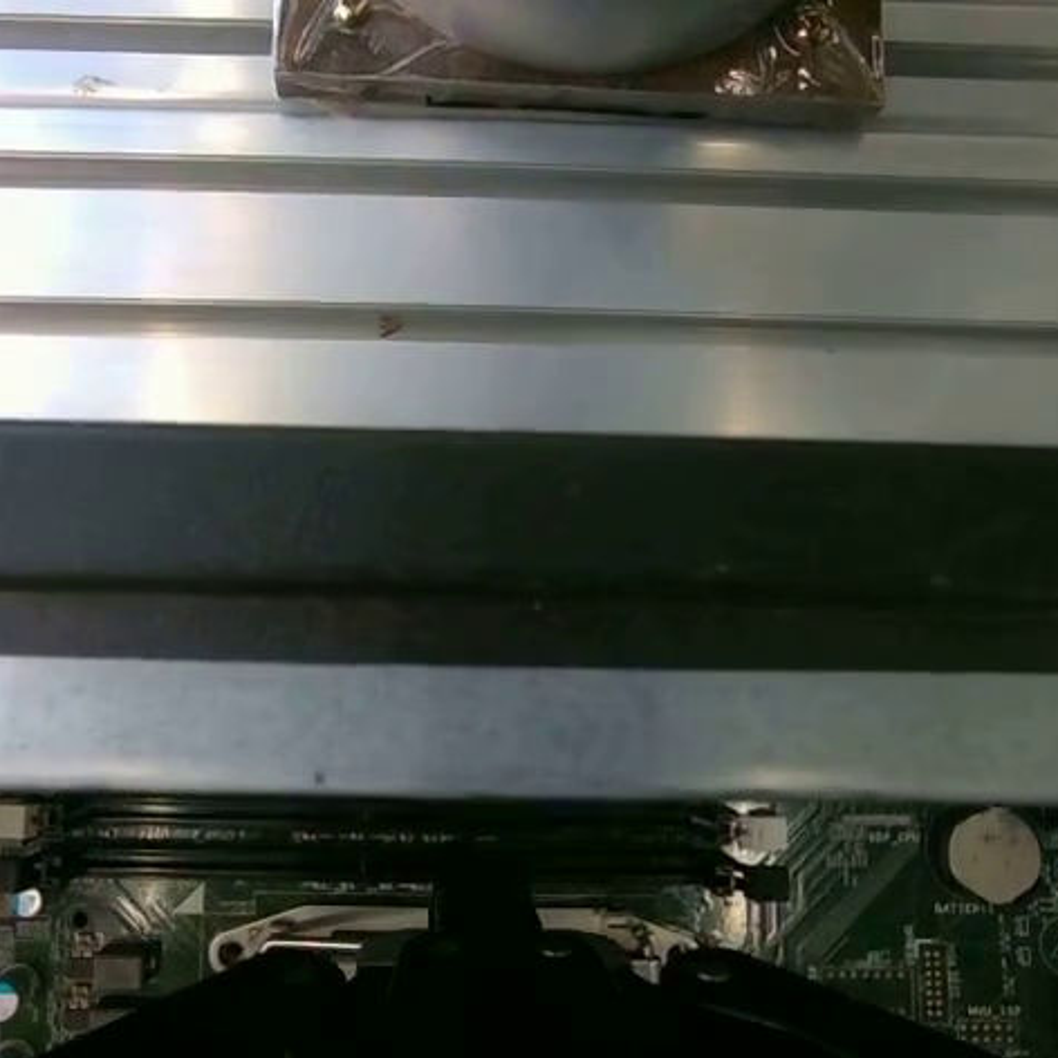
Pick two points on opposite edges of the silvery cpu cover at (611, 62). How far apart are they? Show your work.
Actual size ~ 15.8 cm
Edges: (276, 62), (882, 62)
Size in pixels = 882 - 276 = 606 px
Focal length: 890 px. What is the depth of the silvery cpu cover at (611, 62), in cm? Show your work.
Depth = focal length * actual size / size in pixels = 890 * 15.8 / 606 = 23.2 cm
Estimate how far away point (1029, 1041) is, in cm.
18.6
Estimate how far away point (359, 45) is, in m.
0.228
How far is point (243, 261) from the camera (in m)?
0.231
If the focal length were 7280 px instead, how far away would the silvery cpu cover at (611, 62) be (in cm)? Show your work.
Depth = focal length * actual size / size in pixels = 7280 * 15.8 / 606 = 189.8 cm
